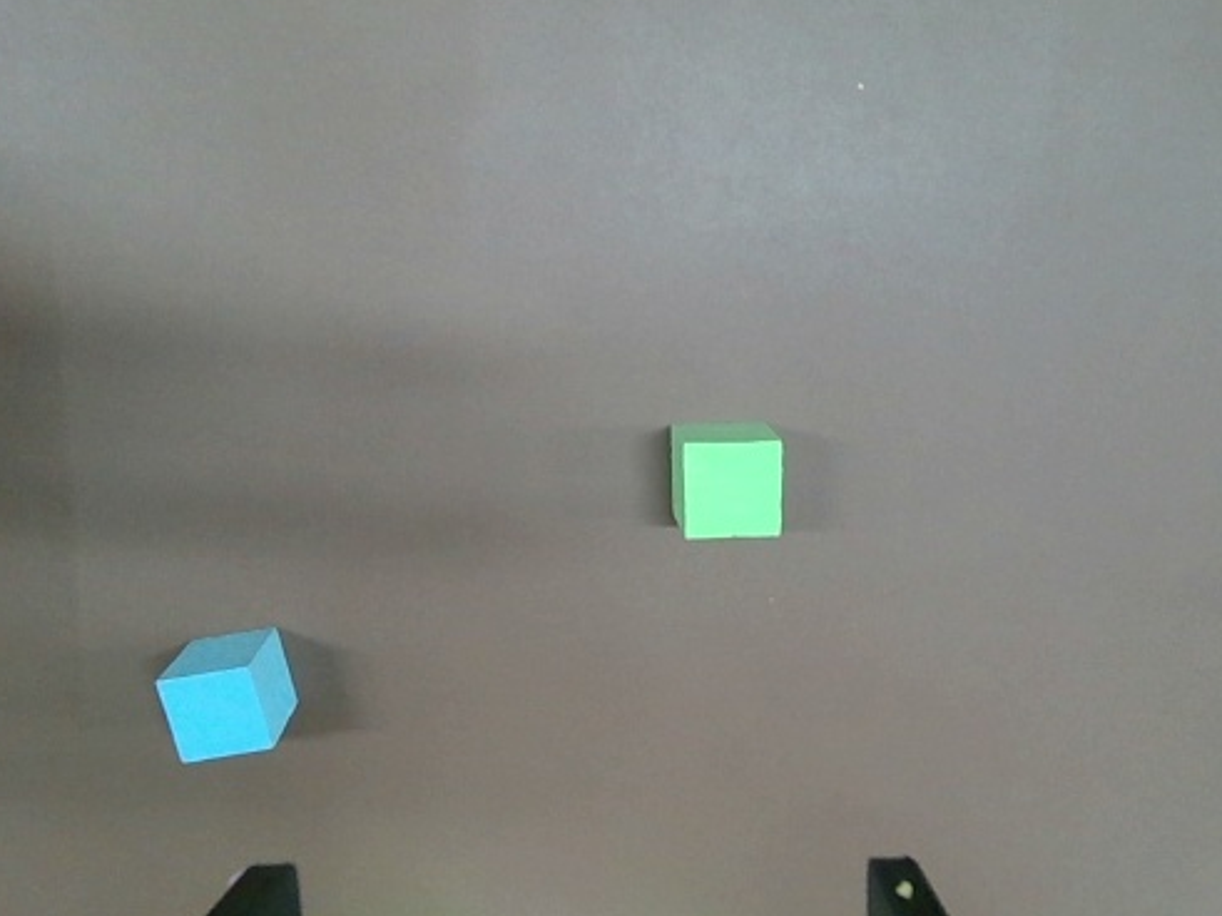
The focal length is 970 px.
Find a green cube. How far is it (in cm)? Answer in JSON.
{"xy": [725, 461], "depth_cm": 56.7}
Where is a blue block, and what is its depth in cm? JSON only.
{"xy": [227, 693], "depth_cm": 58.9}
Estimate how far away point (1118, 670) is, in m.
0.687
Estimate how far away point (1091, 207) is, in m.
0.591
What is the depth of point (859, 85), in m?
0.564
